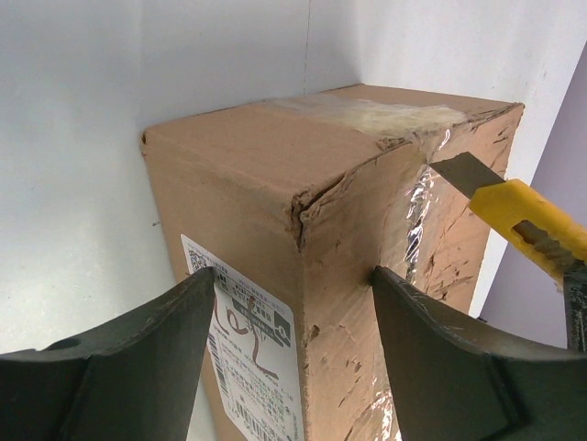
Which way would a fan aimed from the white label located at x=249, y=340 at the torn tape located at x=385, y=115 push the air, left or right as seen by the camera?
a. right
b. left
a
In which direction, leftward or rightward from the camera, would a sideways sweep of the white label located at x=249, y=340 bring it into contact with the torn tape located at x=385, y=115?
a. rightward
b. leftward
a
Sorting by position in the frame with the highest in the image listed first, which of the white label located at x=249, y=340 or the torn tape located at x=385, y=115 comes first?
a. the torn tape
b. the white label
a
